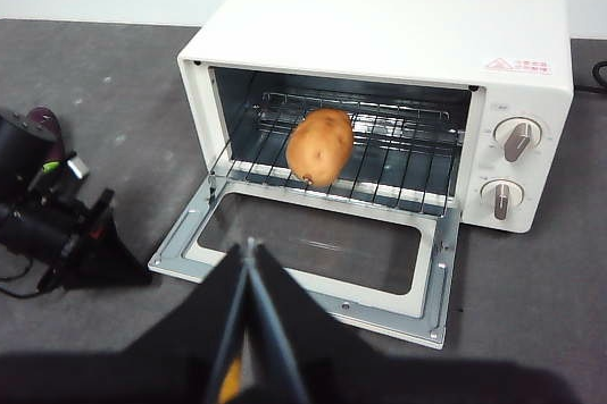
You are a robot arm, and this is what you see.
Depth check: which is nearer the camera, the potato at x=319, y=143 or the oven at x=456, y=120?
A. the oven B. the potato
B
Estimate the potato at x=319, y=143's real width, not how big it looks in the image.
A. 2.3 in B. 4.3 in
A
